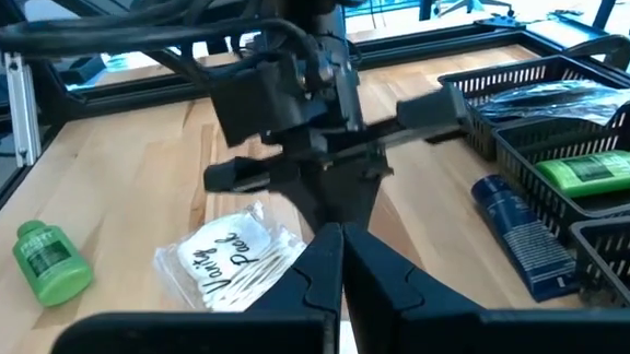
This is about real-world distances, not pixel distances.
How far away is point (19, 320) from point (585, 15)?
151.32 inches

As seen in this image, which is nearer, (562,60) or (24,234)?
(24,234)

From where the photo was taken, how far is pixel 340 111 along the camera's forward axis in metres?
0.206

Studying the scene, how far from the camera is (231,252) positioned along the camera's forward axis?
0.892 ft

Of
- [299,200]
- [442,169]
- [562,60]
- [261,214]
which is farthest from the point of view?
[562,60]

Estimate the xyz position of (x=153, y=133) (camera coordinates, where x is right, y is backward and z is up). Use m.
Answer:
(-0.216, -0.475, 0.058)

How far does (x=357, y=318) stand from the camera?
8.5 cm

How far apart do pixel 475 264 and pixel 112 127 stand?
489 millimetres

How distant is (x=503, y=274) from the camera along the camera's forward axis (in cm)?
25.7

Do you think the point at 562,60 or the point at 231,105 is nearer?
the point at 231,105

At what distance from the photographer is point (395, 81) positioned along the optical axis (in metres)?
0.517

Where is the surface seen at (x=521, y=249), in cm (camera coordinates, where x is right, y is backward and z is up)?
(14.9, -25.7, -5.3)

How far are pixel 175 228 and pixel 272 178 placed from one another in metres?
0.150

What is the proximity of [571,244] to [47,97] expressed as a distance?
2.092ft

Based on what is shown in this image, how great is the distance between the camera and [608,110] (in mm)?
284

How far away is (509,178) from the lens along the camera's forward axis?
0.305 meters

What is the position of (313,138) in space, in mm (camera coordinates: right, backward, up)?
(-1, -209, 23)

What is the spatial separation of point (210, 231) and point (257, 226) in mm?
38

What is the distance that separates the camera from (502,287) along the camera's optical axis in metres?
0.249

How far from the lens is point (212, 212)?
0.342 metres

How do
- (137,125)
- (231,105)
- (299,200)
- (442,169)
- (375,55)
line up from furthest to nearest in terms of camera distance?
1. (375,55)
2. (137,125)
3. (442,169)
4. (299,200)
5. (231,105)

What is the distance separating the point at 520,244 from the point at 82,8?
54.6cm

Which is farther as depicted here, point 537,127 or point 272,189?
point 537,127
